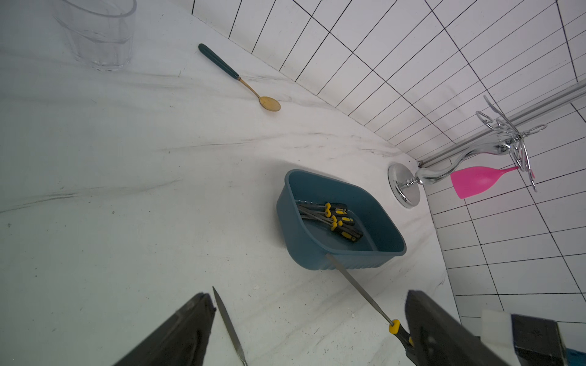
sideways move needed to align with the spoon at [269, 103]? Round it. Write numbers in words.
seven centimetres to the left

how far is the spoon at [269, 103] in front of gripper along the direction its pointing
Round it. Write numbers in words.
forty-two centimetres

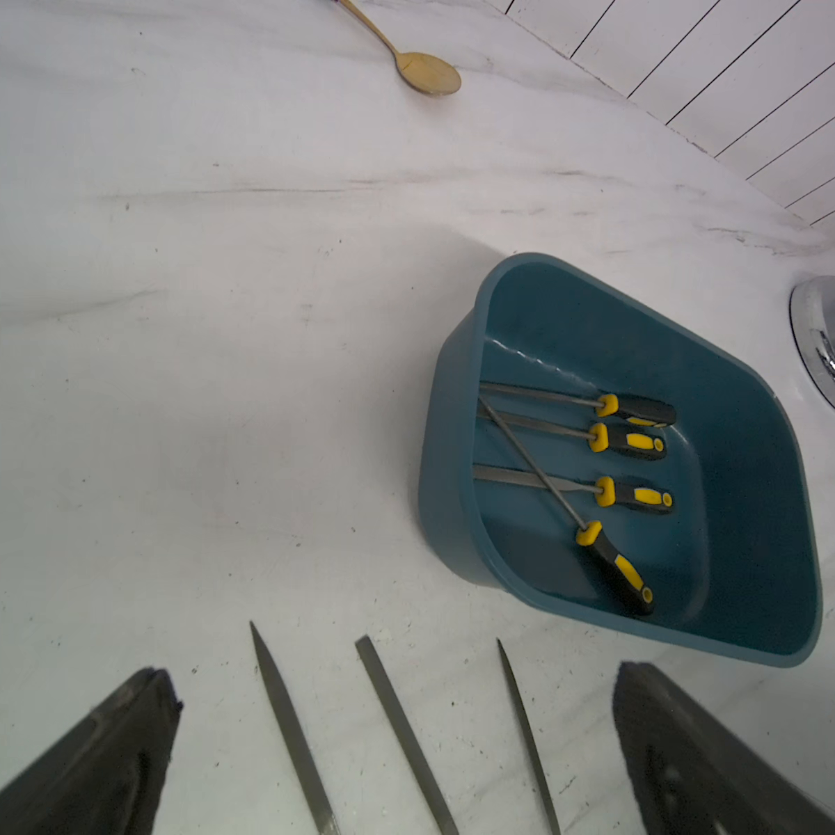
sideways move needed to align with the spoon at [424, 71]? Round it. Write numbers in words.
three centimetres to the right

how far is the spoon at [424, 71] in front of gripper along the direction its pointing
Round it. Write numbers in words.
thirty-four centimetres

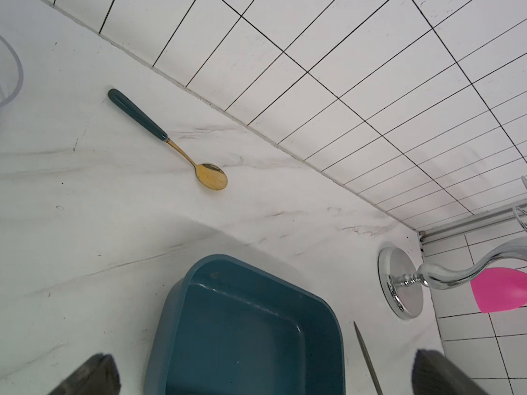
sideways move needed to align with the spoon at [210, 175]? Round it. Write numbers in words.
six centimetres to the left

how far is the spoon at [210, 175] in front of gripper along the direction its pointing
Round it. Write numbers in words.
thirty-five centimetres

